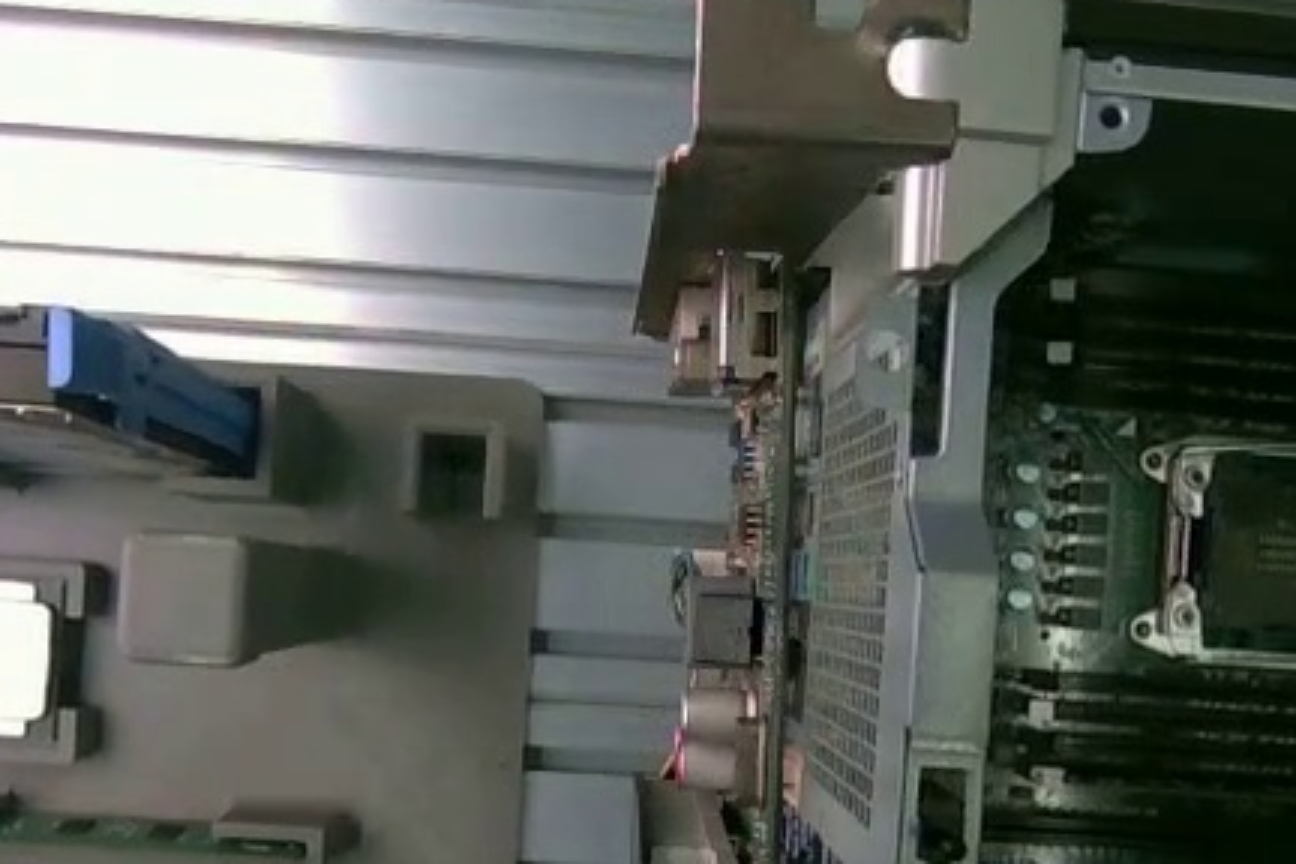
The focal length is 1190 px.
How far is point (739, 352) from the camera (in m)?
0.142
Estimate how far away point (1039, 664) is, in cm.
38.8
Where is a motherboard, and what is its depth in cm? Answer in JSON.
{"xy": [1288, 856], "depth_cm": 39.2}
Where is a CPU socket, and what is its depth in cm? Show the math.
Pixel: (1282, 577)
Endpoints: (1270, 666), (1279, 444)
Apparent size = √((1279 - 1270)² + (666 - 444)²) = 222 px
Real size ≈ 7.4 cm
Depth = focal length × real size / apparent size = 1190 × 7.4 / 222 = 39.7 cm
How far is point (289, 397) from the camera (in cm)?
37.0
